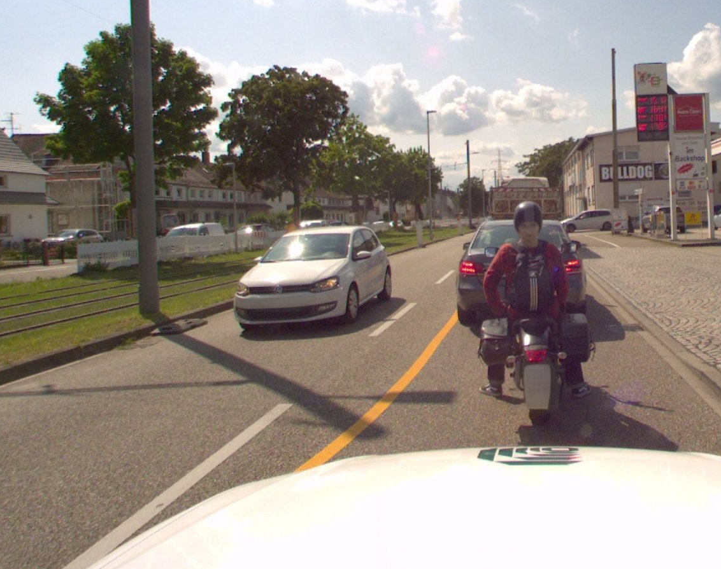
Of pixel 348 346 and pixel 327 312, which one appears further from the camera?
pixel 327 312

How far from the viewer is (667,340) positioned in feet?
22.1

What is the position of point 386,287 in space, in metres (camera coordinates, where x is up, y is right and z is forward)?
(-0.04, 0.58, 11.85)

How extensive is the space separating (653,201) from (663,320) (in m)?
42.1

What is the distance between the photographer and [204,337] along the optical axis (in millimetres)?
9757

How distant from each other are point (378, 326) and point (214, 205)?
214ft

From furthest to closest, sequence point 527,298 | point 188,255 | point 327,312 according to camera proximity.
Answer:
point 188,255
point 327,312
point 527,298

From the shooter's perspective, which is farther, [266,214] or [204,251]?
[266,214]

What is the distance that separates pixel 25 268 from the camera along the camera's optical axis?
33.4m

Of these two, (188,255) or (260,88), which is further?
(260,88)

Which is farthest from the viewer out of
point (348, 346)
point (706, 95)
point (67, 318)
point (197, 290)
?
point (706, 95)

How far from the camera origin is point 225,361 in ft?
25.5

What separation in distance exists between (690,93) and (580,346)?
2291 centimetres

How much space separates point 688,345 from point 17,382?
286 inches

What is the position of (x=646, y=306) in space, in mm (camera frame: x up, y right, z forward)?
(-396, 4474, 9031)

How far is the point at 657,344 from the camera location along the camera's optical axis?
22.1 feet

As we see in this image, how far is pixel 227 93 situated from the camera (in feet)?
143

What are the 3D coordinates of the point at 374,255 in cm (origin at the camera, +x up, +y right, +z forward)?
(49, 33, 1071)

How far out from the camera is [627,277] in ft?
42.6

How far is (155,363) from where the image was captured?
26.9 ft

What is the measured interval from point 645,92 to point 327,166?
28.4 metres

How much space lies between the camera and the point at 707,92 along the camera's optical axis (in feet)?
71.9

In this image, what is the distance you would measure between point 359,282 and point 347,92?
37.3m
